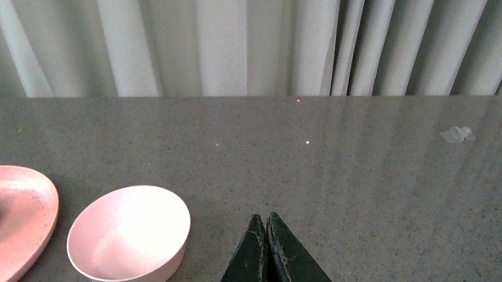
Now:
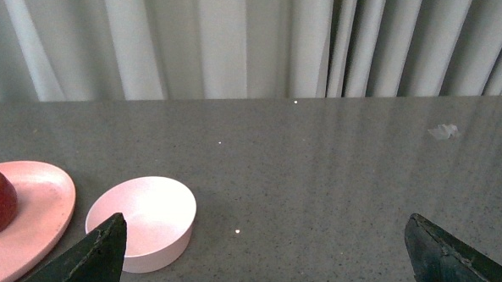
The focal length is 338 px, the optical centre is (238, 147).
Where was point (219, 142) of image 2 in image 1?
[217, 144]
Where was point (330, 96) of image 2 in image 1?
[335, 93]
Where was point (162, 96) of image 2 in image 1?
[156, 93]
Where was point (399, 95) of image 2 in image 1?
[409, 93]
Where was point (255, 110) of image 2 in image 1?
[255, 109]
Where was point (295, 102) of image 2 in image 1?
[298, 100]
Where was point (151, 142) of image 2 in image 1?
[144, 144]
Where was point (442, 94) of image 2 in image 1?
[453, 93]
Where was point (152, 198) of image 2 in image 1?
[143, 209]
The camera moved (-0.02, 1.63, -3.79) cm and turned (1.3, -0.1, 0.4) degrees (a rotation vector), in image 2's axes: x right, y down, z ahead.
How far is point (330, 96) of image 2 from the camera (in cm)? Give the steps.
Same point in image 1: (335, 93)
Lens distortion: small
Without the rotation = (335, 93) rotated by (-1.3, 0.1, -0.4) degrees = (335, 100)
Parallax in x = 335 - 330 = 5 px, too small to triangulate
Depth ~ 71.9 cm
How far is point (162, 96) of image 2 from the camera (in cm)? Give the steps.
Same point in image 1: (156, 93)
Lens distortion: small
Without the rotation = (156, 93) rotated by (-1.3, 0.1, -0.4) degrees = (157, 101)
Parallax in x = 157 - 162 = -5 px, too small to triangulate
Depth ~ 74.6 cm
